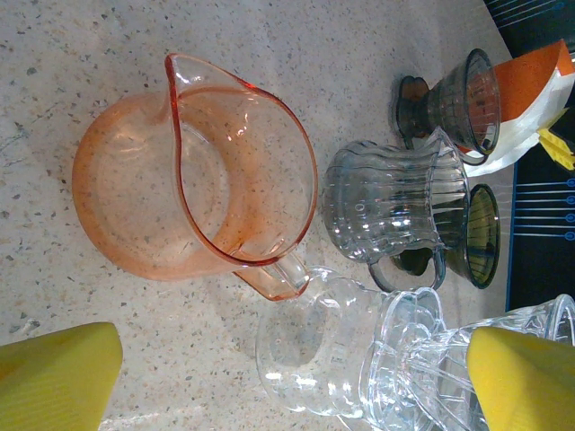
**Question:** In this image, which is closer: the orange dripper at 136,198 or pixel 49,276? Answer in a sentence.
**Answer:** Pixel 49,276 is closer.

**Question:** For this image, is the camera closer to pixel 494,52 or not, when compared with pixel 346,117?
**Answer:** No

**Question:** Which sits further from the lens, pixel 367,394 or pixel 90,394? Tell me briefly.
**Answer:** Farther: pixel 367,394

